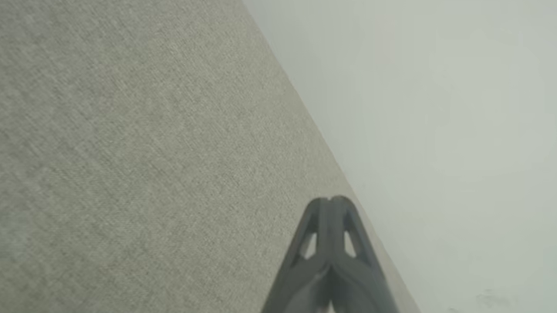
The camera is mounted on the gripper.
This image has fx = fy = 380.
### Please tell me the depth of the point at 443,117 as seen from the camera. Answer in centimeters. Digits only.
59.8

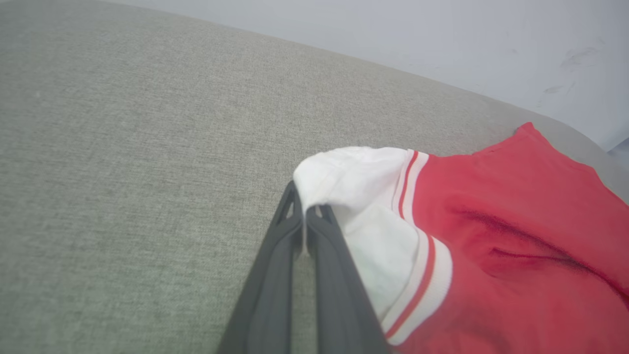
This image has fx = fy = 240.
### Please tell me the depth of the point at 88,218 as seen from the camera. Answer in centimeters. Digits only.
11.9

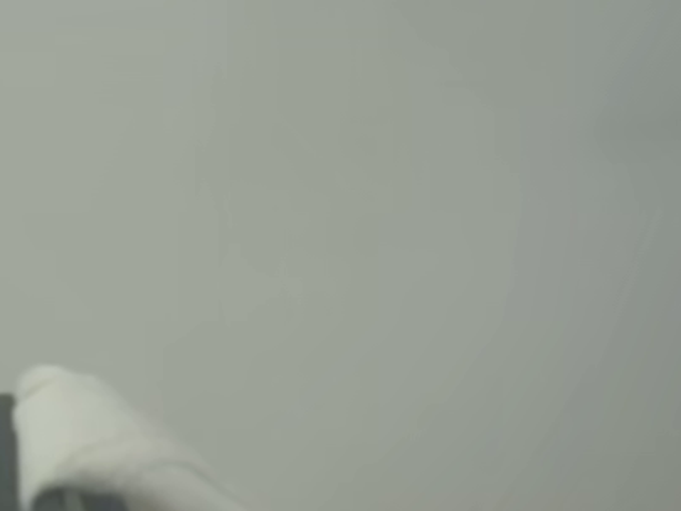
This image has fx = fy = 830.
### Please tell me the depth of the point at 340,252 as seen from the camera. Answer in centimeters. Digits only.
61.0

